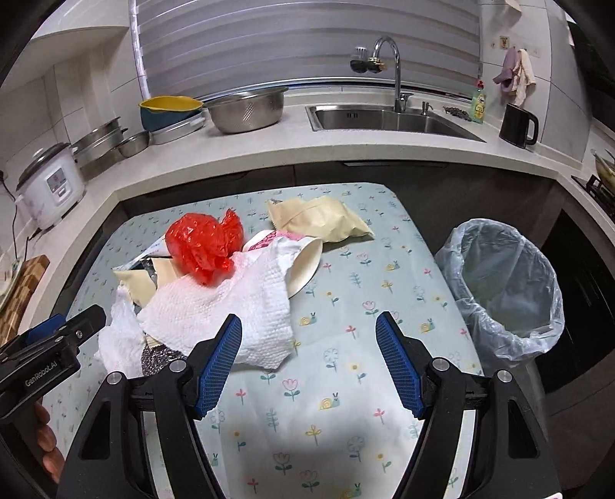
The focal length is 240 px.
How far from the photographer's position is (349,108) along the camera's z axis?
2.708ft

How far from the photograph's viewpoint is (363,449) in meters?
0.158

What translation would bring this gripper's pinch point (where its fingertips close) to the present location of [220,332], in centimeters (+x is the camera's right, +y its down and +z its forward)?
(-4.0, -0.3, -3.3)

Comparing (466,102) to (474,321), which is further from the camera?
(466,102)

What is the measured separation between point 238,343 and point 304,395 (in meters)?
0.131

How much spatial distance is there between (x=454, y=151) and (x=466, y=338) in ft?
1.576

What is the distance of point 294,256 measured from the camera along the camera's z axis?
0.223 metres

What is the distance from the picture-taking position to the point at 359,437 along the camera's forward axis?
0.549 feet

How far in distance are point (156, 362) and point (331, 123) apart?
3.171 ft

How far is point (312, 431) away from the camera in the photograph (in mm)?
176

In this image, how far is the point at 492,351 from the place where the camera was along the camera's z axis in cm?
21.9

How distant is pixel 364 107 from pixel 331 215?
79.9 cm

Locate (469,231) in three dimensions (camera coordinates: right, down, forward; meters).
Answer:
(0.277, -0.046, 0.343)

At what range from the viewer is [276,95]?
0.568 meters

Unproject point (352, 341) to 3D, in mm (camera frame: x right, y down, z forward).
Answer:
(46, 88, 239)

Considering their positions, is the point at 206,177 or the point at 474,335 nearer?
the point at 474,335

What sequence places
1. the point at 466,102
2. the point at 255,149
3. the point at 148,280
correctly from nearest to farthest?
the point at 148,280 < the point at 255,149 < the point at 466,102

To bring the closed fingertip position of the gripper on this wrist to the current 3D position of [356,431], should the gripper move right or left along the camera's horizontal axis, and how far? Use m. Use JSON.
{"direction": "right", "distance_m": 0.042}

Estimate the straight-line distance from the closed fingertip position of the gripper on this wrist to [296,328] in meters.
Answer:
0.135

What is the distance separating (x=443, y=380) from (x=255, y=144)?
1.886 feet

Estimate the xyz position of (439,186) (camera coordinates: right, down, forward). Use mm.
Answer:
(362, -197, 567)

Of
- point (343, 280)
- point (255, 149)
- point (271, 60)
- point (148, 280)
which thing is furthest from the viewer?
point (271, 60)

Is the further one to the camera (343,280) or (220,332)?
(343,280)

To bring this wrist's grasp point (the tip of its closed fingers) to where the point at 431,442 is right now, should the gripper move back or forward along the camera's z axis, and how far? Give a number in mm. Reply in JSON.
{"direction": "back", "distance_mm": 87}

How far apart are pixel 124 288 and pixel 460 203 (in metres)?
0.812

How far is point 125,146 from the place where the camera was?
0.676 m

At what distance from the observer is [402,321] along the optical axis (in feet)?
0.816
